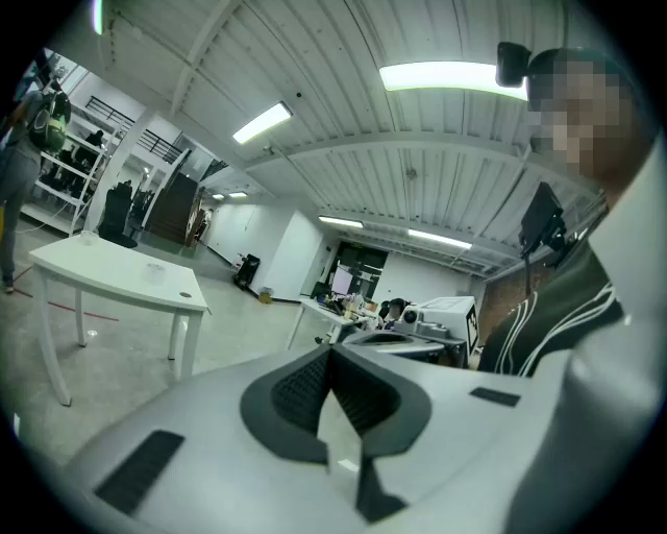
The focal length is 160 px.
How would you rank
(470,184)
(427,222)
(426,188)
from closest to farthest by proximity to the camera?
(470,184) → (426,188) → (427,222)

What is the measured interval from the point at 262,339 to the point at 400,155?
8.932 ft

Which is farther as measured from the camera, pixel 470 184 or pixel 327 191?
pixel 327 191

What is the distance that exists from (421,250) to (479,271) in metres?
1.44

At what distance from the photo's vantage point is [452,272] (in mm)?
3311

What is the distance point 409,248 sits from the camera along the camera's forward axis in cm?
364.1

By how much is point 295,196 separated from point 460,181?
10.048 feet

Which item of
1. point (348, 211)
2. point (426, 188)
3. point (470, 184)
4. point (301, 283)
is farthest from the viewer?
point (301, 283)

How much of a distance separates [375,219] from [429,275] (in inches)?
78.85

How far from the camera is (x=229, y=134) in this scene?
6.072ft

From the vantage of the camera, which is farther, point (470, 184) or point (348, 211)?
point (348, 211)

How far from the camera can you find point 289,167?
244.4cm

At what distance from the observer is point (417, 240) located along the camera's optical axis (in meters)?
3.18

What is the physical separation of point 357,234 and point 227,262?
359.8cm

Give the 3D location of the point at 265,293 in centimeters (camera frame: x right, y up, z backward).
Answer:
(-141.2, -56.4, -308.7)

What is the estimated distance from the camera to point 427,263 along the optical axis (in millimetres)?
3590

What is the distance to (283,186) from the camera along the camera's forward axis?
3180mm

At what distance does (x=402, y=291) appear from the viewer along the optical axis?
146.20 inches

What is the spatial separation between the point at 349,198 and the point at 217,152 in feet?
8.78

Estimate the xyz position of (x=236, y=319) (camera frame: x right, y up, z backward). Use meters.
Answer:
(-1.343, -0.736, -1.911)

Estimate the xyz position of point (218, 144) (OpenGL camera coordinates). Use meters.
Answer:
(-2.120, 2.256, -2.070)

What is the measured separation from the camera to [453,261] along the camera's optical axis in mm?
2864

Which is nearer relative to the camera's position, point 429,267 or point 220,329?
point 220,329
